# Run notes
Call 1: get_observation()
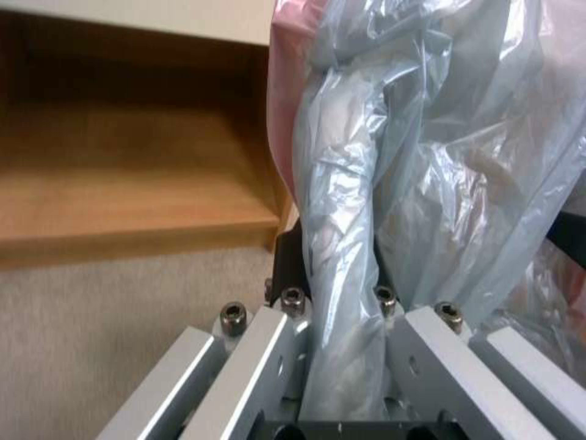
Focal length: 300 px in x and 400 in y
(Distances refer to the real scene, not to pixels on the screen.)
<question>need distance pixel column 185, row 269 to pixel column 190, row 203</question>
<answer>3.2 in</answer>
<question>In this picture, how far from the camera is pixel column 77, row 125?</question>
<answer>17.4 in</answer>
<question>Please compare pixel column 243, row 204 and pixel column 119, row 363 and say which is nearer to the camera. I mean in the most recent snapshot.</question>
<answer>pixel column 119, row 363</answer>
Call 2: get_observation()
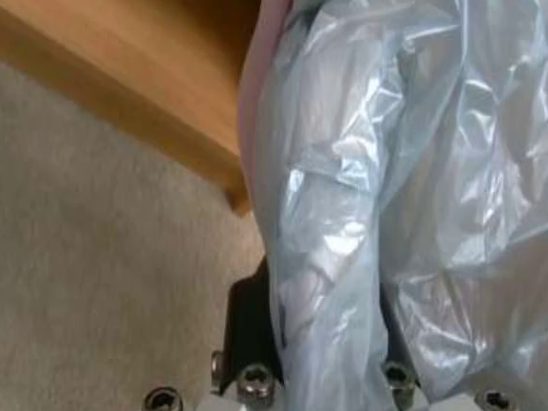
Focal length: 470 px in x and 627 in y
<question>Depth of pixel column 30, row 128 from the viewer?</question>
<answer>15.1 in</answer>
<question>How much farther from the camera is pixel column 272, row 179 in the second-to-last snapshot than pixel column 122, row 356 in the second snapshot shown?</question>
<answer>4.2 in</answer>
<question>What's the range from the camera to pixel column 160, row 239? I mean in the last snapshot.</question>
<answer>17.0 in</answer>
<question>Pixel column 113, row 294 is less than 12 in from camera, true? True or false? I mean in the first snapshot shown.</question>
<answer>false</answer>
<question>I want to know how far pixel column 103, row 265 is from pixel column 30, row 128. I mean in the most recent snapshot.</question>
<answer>4.1 in</answer>
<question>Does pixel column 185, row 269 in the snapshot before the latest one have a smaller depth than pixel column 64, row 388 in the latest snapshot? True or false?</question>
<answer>false</answer>
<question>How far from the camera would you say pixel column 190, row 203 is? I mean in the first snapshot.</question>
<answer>16.9 in</answer>
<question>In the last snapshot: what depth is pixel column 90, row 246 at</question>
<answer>15.3 in</answer>
